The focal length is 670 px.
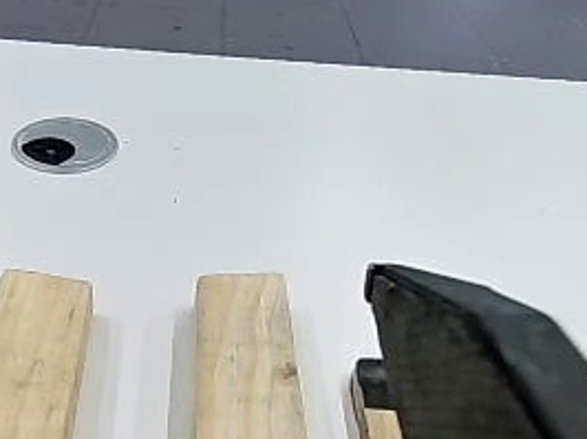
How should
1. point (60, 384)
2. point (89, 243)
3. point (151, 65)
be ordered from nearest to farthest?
point (60, 384) → point (89, 243) → point (151, 65)

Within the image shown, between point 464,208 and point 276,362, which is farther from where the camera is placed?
point 464,208

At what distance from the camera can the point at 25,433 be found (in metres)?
0.193

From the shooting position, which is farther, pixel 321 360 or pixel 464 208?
pixel 464 208

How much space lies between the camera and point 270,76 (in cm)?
46.3

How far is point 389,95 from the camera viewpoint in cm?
46.2

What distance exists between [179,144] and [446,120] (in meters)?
0.174

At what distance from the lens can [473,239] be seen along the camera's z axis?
34.8cm

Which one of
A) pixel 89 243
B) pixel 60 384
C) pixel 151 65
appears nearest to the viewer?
pixel 60 384

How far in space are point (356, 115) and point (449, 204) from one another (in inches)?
3.80

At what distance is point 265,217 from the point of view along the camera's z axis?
337 millimetres

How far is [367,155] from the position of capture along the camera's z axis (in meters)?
0.398

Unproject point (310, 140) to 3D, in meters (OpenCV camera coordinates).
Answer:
(0.009, -0.047, 0.403)

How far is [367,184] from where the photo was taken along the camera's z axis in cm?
37.5

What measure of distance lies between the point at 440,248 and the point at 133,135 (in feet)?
0.584

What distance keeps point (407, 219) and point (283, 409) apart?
0.158 m

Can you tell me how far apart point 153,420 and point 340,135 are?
9.17 inches

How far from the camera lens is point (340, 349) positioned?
0.891 feet

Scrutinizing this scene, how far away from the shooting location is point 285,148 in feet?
1.287

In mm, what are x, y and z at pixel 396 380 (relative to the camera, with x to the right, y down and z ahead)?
(14, 23, 99)

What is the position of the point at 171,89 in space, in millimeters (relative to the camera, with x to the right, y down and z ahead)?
(-79, -84, 430)

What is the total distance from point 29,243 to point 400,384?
9.37 inches
